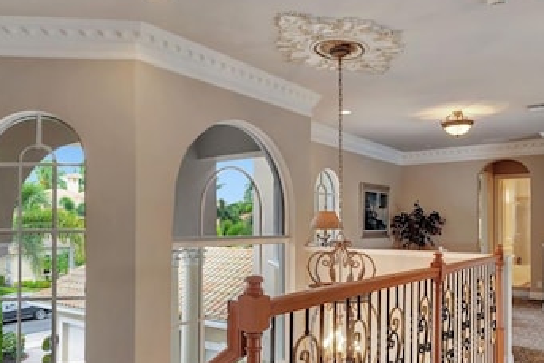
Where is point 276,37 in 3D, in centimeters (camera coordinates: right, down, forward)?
(4, -114, 380)

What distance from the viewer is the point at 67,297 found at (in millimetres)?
3665

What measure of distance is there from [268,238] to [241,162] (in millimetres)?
863

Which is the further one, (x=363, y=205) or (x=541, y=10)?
(x=363, y=205)

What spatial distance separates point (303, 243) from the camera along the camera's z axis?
17.9 ft

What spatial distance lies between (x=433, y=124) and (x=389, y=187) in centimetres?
279

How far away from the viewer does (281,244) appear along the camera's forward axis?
5.26m

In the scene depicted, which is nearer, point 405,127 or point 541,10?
point 541,10

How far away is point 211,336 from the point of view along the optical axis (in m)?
4.36

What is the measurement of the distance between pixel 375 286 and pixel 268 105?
9.95 feet

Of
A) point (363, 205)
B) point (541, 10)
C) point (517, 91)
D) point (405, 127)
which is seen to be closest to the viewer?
point (541, 10)

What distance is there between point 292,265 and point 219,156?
1499 millimetres

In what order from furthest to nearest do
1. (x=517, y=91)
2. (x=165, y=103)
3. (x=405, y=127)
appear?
(x=405, y=127) → (x=517, y=91) → (x=165, y=103)

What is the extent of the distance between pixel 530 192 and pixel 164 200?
795cm

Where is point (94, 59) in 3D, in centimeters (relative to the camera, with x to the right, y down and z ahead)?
(-135, -92, 363)

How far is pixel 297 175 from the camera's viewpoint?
5.42 metres

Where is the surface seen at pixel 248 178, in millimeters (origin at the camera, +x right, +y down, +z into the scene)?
(-248, -31, 4976)

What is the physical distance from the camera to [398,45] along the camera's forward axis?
395 cm

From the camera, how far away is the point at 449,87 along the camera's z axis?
5.25 meters

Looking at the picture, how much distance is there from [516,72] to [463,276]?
2.22 m

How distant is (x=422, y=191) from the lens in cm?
1020

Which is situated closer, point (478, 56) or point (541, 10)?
point (541, 10)

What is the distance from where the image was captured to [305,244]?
18.0 ft
